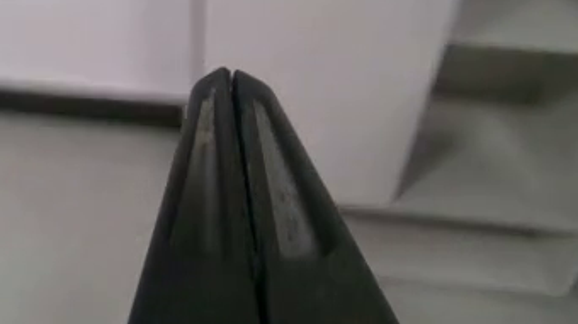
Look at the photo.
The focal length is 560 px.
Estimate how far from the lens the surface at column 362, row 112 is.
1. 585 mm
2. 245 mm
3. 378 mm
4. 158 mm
1. 585 mm

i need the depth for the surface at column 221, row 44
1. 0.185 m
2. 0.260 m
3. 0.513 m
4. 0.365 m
3. 0.513 m

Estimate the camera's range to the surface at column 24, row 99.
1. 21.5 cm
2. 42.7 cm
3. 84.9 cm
3. 84.9 cm

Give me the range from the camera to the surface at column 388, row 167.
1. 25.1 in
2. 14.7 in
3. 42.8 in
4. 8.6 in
1. 25.1 in

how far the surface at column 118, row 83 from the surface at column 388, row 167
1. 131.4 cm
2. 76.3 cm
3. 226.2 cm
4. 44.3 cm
4. 44.3 cm

